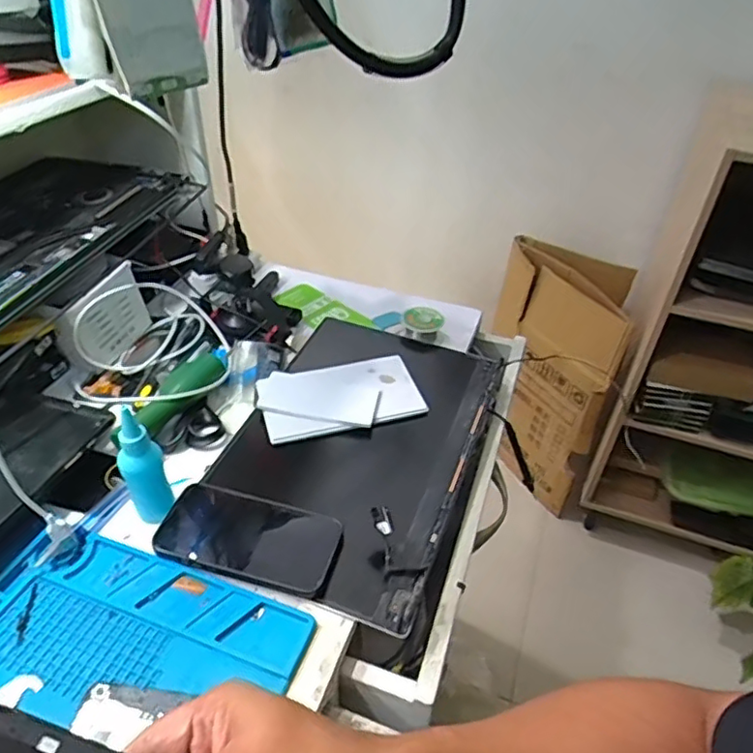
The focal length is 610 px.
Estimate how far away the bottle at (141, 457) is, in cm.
51.0
